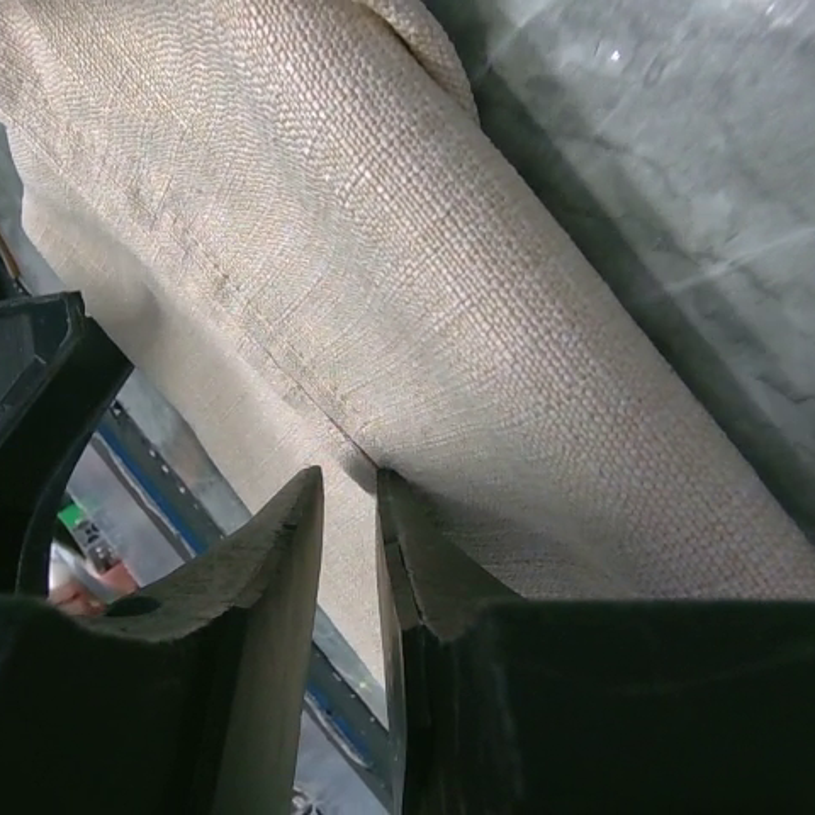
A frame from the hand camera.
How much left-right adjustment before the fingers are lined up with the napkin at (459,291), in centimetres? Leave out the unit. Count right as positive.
1.7

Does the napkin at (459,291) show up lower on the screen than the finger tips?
no

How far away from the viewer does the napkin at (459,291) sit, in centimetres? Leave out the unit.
8.6

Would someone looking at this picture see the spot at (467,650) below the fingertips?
yes

